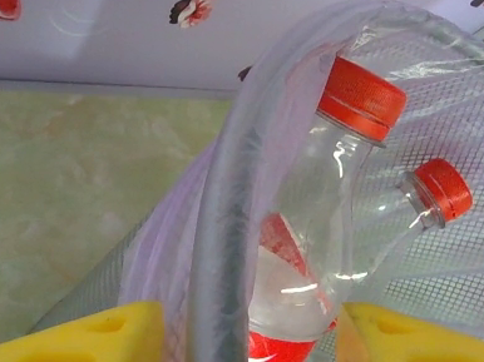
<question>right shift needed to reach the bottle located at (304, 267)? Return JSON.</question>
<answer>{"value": true}</answer>
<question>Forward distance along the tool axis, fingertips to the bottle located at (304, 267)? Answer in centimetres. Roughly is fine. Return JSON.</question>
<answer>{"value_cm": 5}</answer>
